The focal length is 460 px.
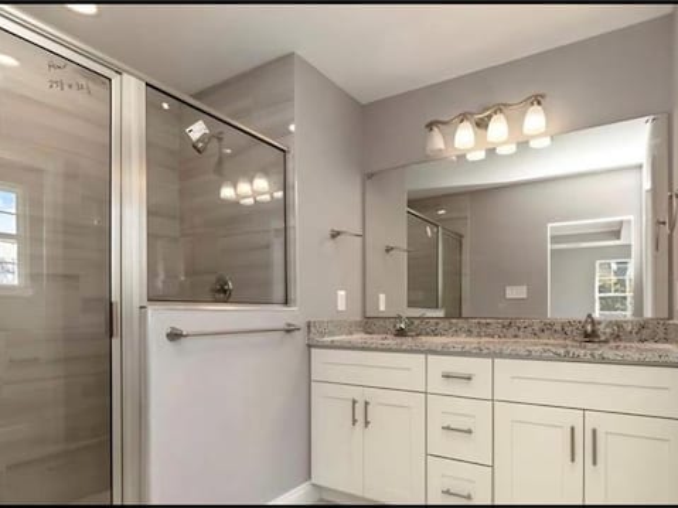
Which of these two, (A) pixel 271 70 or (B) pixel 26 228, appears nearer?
(B) pixel 26 228

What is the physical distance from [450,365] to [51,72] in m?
1.98

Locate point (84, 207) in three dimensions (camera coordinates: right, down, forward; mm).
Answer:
(-1003, -185, 1897)

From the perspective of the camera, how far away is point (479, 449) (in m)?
1.76

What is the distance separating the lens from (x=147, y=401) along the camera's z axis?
162cm

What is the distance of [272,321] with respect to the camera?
2127mm

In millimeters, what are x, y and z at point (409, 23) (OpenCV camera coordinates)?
(322, -1038, 2042)

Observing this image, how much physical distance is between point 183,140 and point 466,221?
4.84ft

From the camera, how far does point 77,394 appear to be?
1.88m

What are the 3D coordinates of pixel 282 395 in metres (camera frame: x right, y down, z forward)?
(-0.26, 0.66, 2.15)

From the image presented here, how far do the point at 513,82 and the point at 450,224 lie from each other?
0.79m

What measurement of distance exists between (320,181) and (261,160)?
33 cm

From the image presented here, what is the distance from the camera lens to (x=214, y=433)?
1836mm

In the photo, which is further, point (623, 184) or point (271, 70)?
point (271, 70)

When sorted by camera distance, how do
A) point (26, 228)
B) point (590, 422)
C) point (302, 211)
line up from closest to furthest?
1. point (590, 422)
2. point (26, 228)
3. point (302, 211)

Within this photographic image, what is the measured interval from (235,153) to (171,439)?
1.32m

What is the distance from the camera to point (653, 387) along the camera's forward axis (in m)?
1.44

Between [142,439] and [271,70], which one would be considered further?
[271,70]

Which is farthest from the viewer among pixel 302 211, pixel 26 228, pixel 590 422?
pixel 302 211

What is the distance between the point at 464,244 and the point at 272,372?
3.96 feet

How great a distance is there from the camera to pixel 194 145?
7.25ft

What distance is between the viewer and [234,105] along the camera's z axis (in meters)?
2.47

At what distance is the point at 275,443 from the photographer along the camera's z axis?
208 cm
